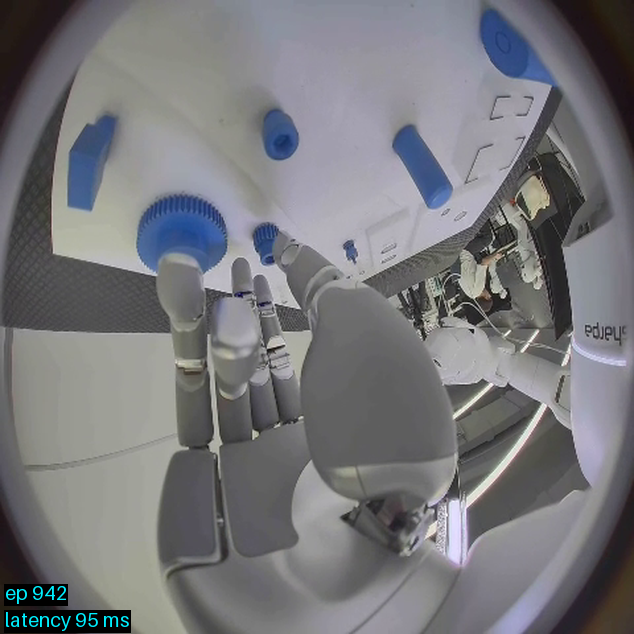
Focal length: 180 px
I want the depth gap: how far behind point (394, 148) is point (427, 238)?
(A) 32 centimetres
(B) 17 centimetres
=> B
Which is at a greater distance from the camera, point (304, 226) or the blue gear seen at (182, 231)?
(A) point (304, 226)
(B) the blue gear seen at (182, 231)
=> A
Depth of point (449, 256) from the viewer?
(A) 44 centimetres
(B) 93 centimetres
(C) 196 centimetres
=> A
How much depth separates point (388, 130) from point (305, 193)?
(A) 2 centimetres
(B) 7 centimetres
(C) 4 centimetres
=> C
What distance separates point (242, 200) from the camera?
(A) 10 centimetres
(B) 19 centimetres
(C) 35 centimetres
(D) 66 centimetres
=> A
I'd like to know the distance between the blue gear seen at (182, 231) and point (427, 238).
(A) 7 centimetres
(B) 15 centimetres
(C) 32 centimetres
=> C
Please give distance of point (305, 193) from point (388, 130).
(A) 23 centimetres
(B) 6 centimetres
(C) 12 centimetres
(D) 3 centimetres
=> B
